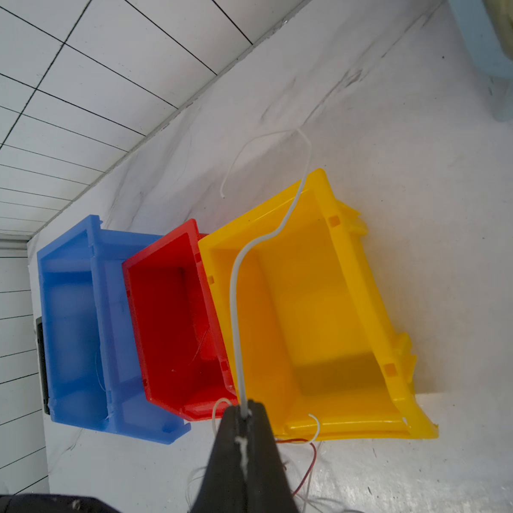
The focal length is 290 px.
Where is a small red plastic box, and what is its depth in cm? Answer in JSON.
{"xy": [179, 343], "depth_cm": 33.8}
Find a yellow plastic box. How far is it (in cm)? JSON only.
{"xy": [328, 358], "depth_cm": 26.1}
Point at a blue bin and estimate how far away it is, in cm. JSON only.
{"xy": [94, 371], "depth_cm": 39.9}
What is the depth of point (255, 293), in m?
0.275
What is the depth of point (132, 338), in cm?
30.5
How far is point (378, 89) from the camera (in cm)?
23.9
